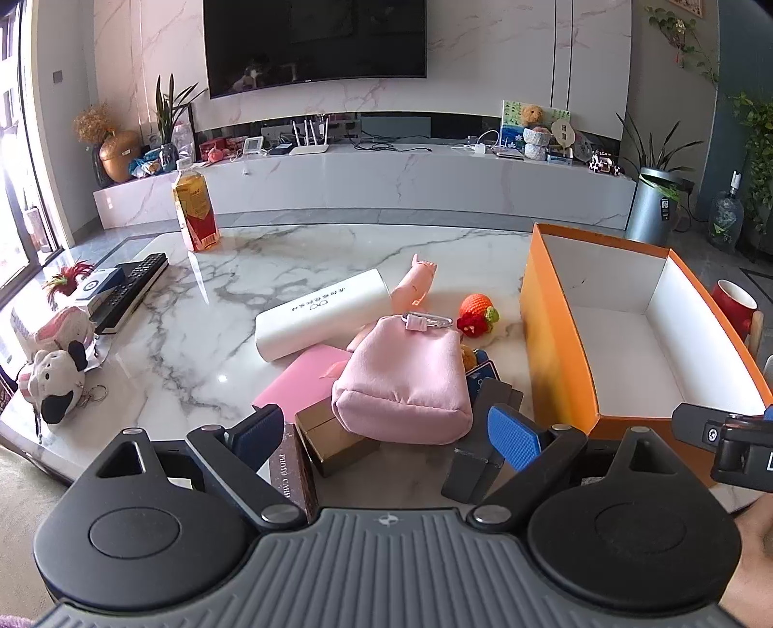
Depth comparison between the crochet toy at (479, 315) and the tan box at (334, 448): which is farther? The crochet toy is the more distant one.
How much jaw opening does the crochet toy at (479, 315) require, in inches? Close to 1.8 inches.
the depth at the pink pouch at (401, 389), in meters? Its depth is about 0.223 meters.
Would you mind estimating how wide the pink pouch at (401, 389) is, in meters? Best guess: 0.081 meters.
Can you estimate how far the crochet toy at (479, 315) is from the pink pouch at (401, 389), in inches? Around 8.3 inches, point to point.
